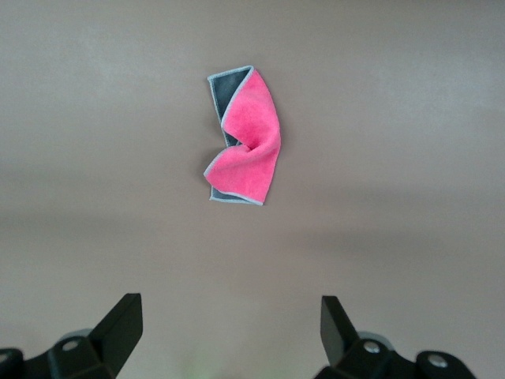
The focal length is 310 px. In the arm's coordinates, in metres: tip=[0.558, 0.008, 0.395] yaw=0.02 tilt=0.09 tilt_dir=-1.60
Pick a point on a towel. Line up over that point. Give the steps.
Towel: at (239, 174)
Going straight down, the gripper lands at: (247, 179)
Offset right in the picture ≈ -0.013 m
Offset up in the picture ≈ 0.010 m
Picture right, in the arm's axes = (cos(yaw), sin(yaw)) = (cos(0.02), sin(0.02)) = (1.000, 0.020)
Picture up, in the arm's axes = (-sin(yaw), cos(yaw)) = (-0.020, 1.000)
Move = offset right × picture right + offset up × picture up = -0.013 × (1.000, 0.020) + 0.010 × (-0.020, 1.000) = (-0.013, 0.010) m
New position = tip + move = (0.558, 0.008) + (-0.013, 0.010) = (0.545, 0.018) m
Length of the move = √((-0.013)² + 0.010²) = 0.016 m
Lined up to begin with (within 0.02 m)? 0.016 < 0.02, so yes
